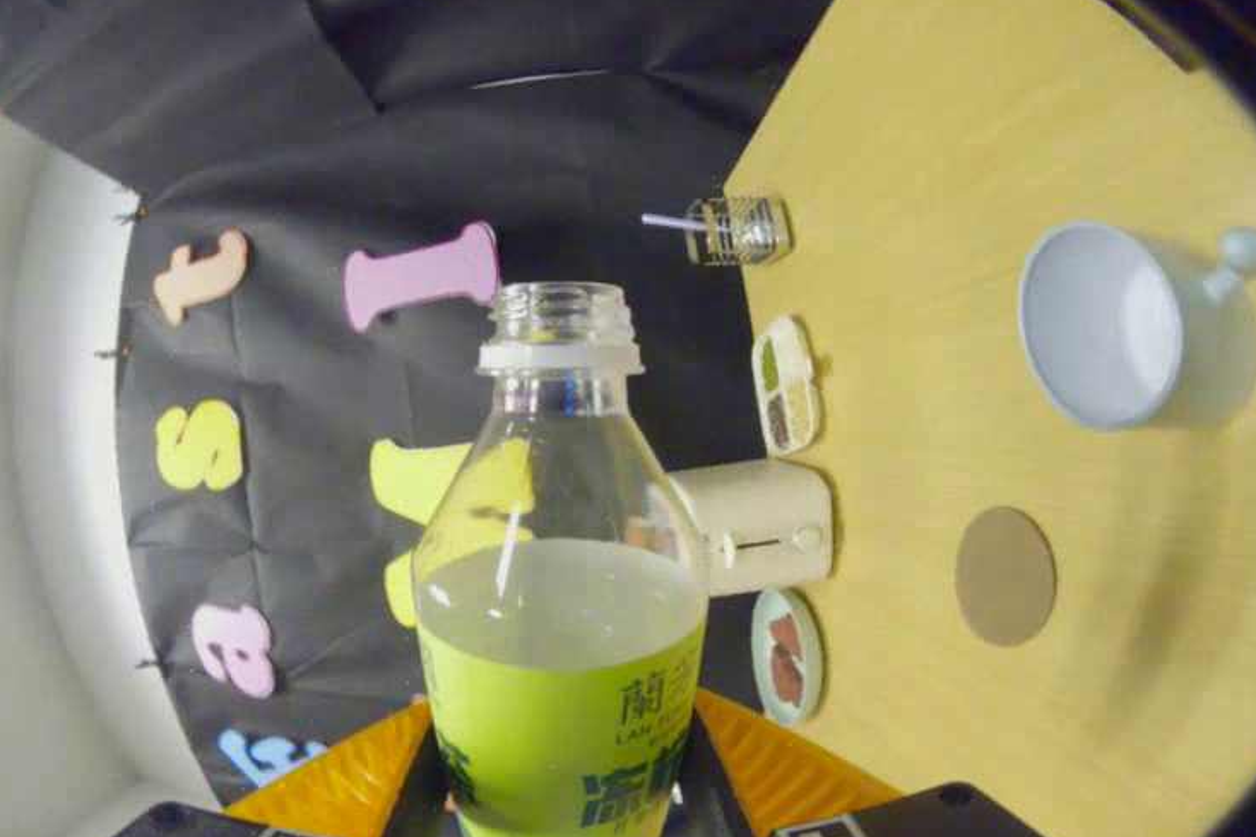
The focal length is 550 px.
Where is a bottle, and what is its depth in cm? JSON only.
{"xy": [558, 558], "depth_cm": 9.3}
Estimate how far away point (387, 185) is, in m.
0.788
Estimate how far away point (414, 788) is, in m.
0.097
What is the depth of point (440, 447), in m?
0.828
